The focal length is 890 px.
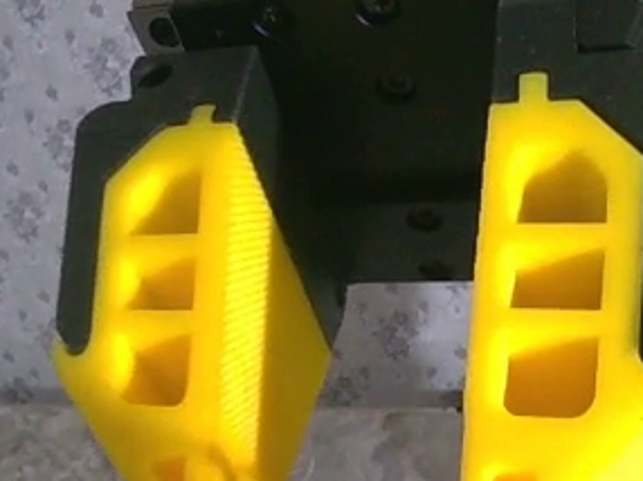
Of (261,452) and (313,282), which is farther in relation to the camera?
(313,282)

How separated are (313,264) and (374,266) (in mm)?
19

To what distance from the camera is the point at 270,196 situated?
0.457ft

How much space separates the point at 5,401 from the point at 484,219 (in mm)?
909

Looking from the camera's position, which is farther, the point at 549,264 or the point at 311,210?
the point at 311,210

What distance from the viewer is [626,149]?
109 millimetres

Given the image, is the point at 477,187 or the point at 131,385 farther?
the point at 477,187

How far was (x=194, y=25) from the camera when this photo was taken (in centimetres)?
14.4

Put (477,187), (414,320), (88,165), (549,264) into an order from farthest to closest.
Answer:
(414,320) → (477,187) → (88,165) → (549,264)

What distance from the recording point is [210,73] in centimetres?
13.7

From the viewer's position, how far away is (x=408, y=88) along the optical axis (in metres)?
0.14

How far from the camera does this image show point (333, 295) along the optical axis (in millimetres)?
172

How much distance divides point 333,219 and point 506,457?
0.252 feet

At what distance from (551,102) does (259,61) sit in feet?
0.16

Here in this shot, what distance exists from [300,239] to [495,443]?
0.205 feet

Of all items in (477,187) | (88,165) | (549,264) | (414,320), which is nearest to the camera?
(549,264)

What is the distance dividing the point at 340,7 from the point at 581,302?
2.29 inches

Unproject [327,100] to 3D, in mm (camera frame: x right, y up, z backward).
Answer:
(1, 23, -148)

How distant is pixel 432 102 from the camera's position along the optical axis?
5.71 inches

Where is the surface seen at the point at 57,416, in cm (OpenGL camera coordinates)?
(-24.0, -16.0, -78.8)

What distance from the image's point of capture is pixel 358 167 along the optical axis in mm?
157

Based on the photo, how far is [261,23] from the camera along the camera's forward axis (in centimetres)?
14.1

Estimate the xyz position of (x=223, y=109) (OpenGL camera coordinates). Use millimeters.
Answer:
(-14, 19, -130)
